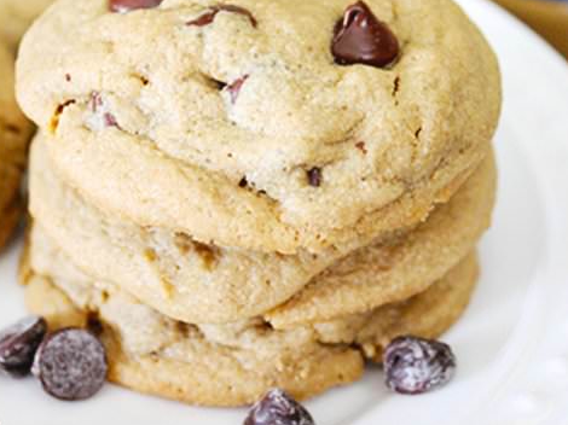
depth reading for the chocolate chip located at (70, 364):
24 centimeters
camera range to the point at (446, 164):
24 centimeters
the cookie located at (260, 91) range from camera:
23 centimeters
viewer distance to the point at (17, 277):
26 centimeters
